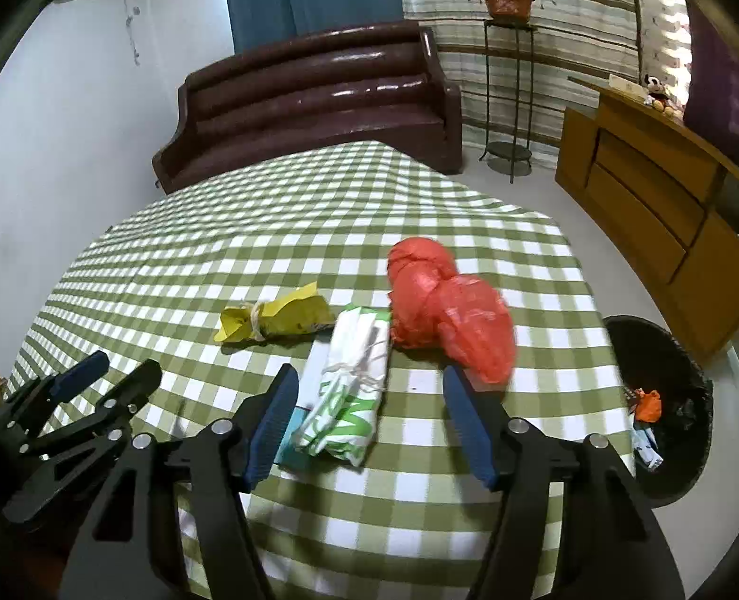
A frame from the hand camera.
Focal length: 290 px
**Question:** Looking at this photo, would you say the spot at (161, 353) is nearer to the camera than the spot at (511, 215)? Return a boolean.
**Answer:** True

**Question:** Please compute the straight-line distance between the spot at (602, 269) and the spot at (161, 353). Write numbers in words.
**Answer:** One hundred thirty-five centimetres.

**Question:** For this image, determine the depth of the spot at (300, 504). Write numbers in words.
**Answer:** Eleven centimetres.

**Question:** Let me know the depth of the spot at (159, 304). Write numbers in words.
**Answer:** Twenty-two centimetres.

